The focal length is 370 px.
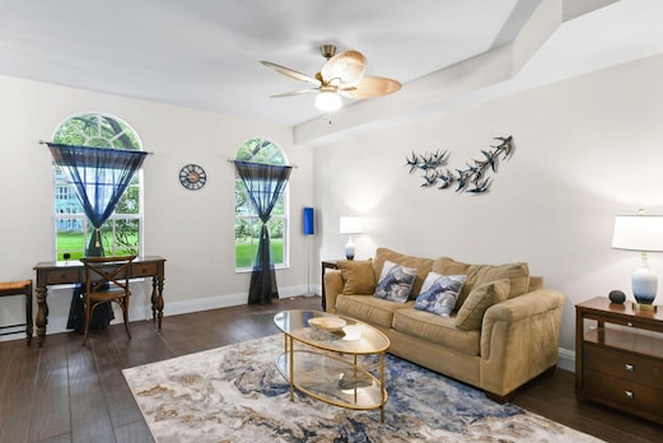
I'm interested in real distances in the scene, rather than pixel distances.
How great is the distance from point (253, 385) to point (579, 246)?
286 centimetres

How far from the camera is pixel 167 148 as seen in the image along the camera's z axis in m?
4.82

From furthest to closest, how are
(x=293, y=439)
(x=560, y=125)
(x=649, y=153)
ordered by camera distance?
(x=560, y=125) → (x=649, y=153) → (x=293, y=439)

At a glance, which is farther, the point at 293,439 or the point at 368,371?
the point at 368,371

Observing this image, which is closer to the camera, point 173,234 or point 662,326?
point 662,326

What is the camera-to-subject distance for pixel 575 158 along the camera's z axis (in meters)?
3.07

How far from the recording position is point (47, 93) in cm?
411

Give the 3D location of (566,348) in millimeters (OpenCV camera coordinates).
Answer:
(2010, 1082, 3106)

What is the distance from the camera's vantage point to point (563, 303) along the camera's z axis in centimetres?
300

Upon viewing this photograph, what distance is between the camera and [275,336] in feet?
13.0

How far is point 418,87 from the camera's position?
389 centimetres

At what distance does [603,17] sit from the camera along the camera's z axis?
2171mm

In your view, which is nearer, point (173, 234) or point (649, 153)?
point (649, 153)

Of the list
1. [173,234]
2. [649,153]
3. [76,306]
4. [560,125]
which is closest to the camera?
[649,153]

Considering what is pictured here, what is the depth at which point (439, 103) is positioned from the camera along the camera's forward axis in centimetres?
377

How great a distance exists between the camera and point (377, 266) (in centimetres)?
430

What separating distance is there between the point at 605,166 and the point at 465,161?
4.13 ft

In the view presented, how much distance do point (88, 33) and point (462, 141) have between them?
11.4 feet

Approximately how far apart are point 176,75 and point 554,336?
4247 mm

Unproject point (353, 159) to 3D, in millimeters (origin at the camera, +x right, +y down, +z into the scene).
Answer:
(316, -882, 5365)

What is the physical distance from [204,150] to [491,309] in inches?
163

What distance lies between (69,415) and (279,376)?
4.60 feet

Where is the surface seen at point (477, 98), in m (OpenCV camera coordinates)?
(1.42, -1.19, 3.61)
